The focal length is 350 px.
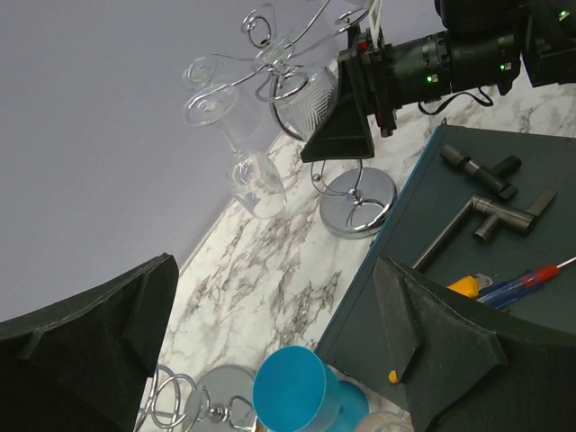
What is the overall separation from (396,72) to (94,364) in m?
0.325

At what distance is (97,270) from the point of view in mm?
639

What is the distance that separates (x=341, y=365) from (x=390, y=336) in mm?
364

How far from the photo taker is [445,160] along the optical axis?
0.564m

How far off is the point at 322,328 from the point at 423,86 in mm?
378

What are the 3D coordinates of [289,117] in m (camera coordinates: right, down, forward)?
(-0.002, -0.109, 0.374)

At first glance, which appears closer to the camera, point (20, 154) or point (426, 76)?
point (426, 76)

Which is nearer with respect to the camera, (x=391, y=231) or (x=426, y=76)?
(x=426, y=76)

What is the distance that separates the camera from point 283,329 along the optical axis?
58.0 cm

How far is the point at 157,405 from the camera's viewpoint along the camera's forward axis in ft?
1.985

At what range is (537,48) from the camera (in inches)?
10.86

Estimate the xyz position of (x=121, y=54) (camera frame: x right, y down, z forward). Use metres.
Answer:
(-0.281, -0.275, 0.578)

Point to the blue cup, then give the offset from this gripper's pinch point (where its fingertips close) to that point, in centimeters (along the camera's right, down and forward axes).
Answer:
(298, 391), offset (1.5, 18.4, 26.6)

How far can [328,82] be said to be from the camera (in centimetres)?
35.7

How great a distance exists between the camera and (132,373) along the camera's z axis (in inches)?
4.37

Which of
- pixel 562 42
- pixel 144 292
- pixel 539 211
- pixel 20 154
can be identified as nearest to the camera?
pixel 144 292

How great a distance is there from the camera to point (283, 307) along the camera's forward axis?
1.983 feet

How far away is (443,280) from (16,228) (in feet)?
2.056
